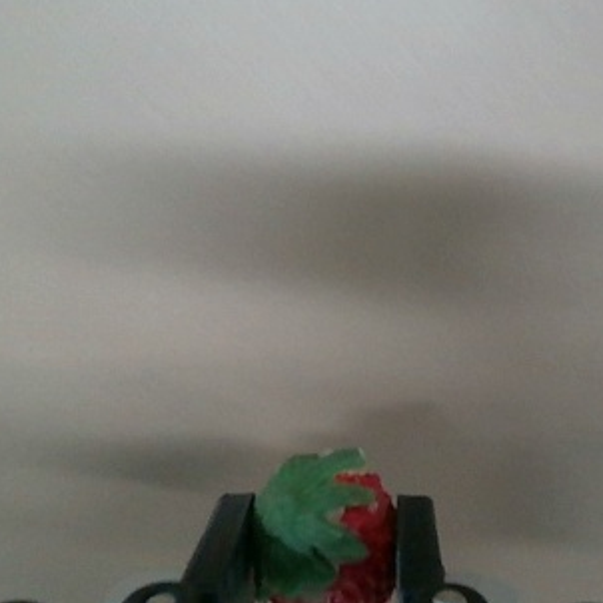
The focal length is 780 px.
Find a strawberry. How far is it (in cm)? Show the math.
Pixel: (328, 514)
Endpoints: (258, 537), (394, 537)
Span in pixels = 394 − 258 = 136 px
Actual span ≈ 2.6 cm
Distance from the camera = focal length × actual span / span in pixels = 780 × 2.6 / 136 = 14.9 cm
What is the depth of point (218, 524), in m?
0.146
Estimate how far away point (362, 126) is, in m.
0.189
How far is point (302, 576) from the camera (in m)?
0.142
